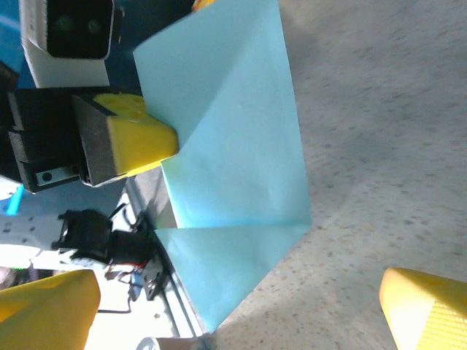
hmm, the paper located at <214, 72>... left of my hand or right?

Compared with the jaws, the paper located at <214, 72> is off to the left.

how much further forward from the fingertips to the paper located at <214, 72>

The remaining forward travel before the fingers are even with the paper located at <214, 72> is 0.078 metres.

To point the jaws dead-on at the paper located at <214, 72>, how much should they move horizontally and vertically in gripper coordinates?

The sideways and vertical offset from the gripper's axis to the paper located at <214, 72> is 0.011 metres to the left and 0.057 metres up.

